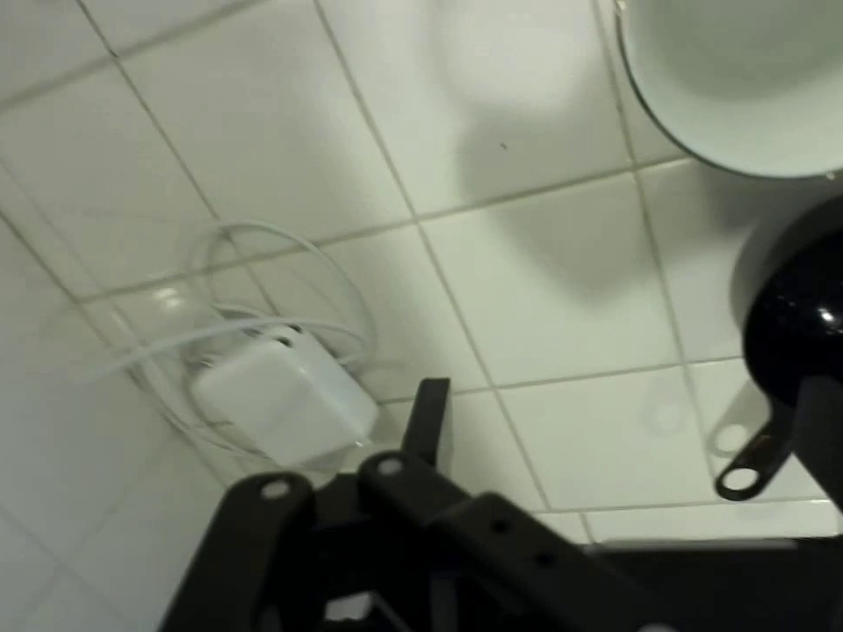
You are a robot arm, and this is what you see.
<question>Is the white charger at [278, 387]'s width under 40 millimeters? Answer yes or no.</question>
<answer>no</answer>
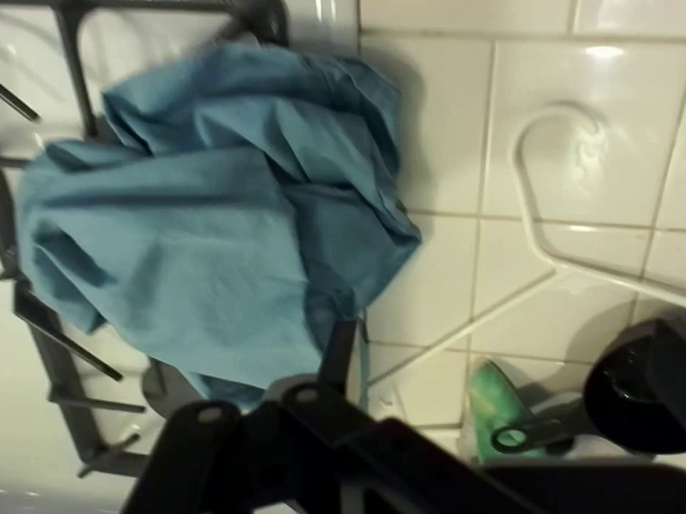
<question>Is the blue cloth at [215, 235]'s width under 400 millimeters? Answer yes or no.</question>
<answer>yes</answer>
